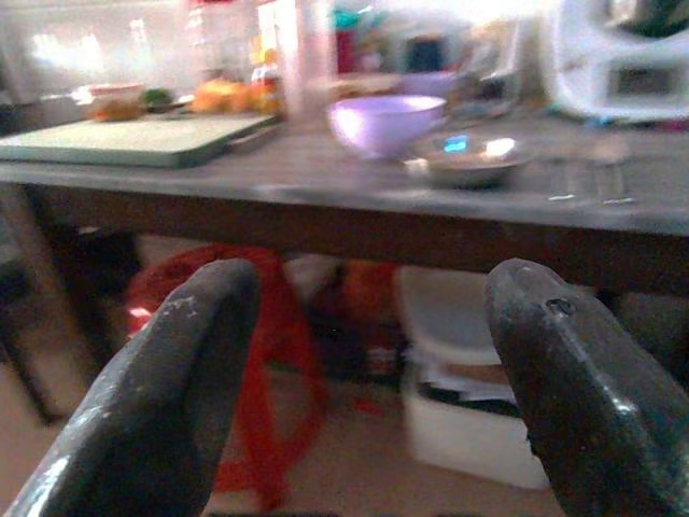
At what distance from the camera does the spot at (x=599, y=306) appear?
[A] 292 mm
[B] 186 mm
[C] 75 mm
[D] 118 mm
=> [C]
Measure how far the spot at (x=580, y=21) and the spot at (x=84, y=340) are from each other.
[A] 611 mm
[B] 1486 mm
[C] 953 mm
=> [C]
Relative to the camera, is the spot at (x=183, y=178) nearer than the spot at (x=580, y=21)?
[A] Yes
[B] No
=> [A]
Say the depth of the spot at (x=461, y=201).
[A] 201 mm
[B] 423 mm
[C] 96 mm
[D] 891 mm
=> [B]
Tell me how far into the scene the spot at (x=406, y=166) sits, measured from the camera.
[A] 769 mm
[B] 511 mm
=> [B]
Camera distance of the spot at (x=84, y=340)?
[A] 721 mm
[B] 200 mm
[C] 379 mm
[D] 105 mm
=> [A]
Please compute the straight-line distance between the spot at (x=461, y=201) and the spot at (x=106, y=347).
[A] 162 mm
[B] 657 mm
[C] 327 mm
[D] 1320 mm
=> [B]
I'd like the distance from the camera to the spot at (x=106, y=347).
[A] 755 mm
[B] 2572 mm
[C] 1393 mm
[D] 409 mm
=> [A]
